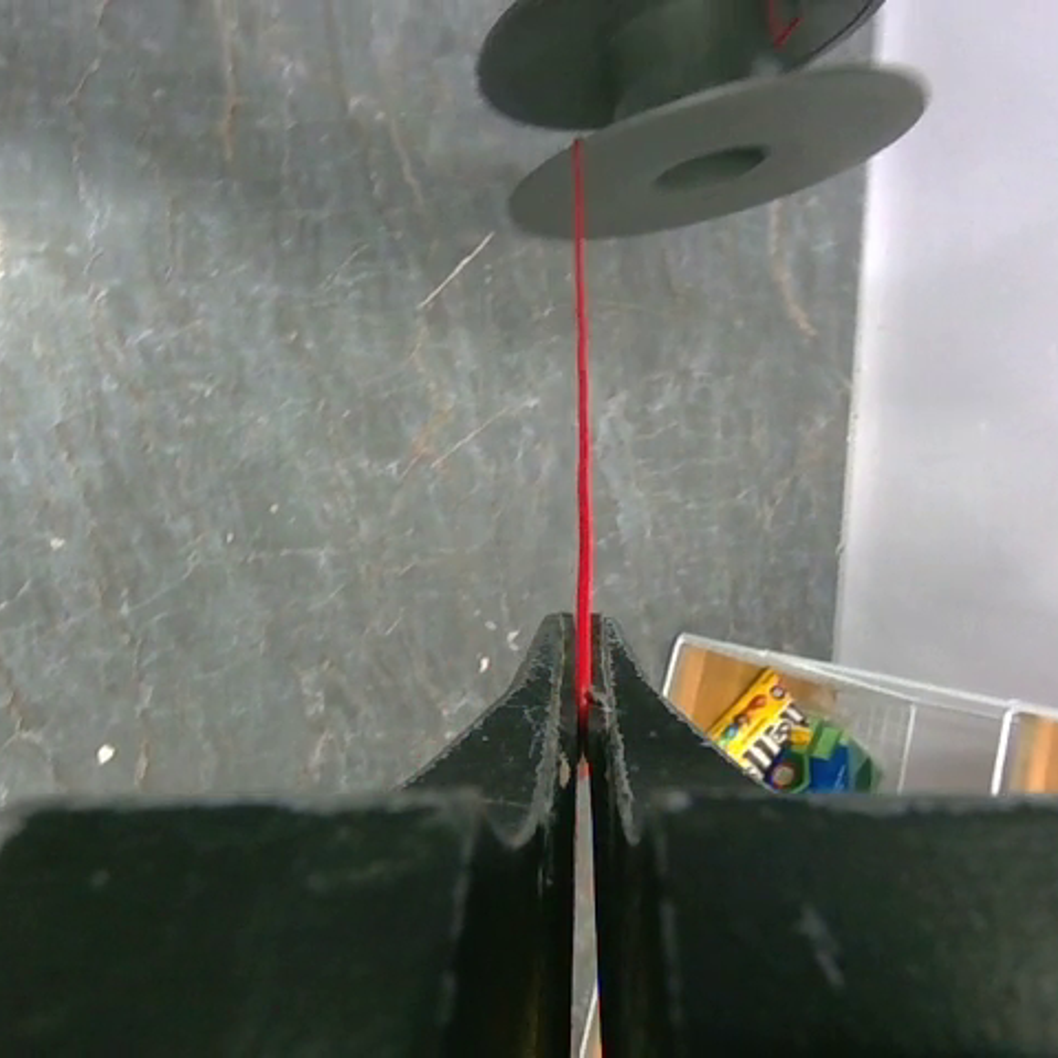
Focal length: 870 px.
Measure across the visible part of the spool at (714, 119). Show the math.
True size ≈ 19.4 cm
Opposite edges: (516, 119), (915, 119)
Size in pixels = 915 - 516 = 399 px
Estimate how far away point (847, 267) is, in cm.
73.2
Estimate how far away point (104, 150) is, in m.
0.382
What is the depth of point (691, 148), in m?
0.364
